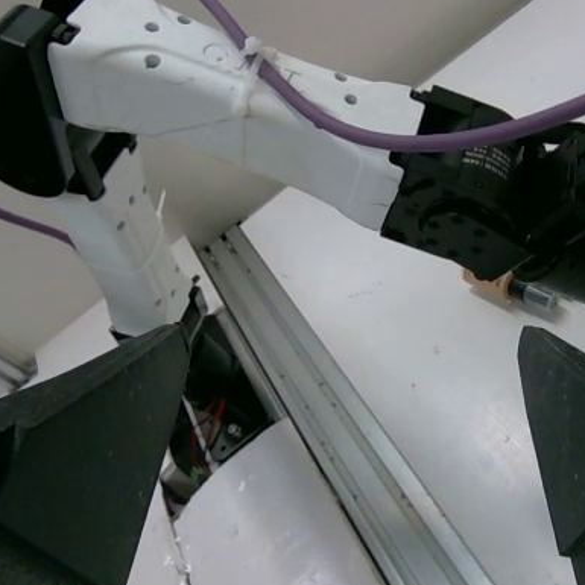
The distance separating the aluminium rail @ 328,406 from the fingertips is 17.6 in.
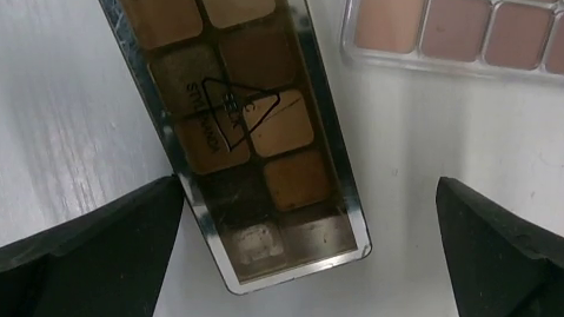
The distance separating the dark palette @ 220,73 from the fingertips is 1.8 in.
